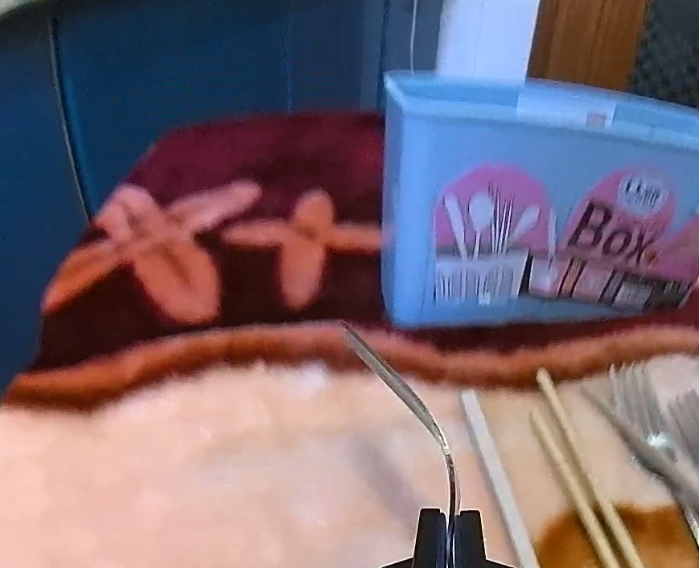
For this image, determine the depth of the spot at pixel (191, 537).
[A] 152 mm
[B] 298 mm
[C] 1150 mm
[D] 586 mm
[A]
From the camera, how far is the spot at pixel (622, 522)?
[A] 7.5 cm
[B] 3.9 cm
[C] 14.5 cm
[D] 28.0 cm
[C]
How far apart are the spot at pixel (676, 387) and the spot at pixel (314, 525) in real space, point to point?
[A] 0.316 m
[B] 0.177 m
[B]
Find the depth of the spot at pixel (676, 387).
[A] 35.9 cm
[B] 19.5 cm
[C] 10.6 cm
[B]
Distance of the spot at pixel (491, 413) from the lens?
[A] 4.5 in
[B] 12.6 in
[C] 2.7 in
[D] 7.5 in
[D]
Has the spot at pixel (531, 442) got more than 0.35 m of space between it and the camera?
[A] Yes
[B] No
[B]
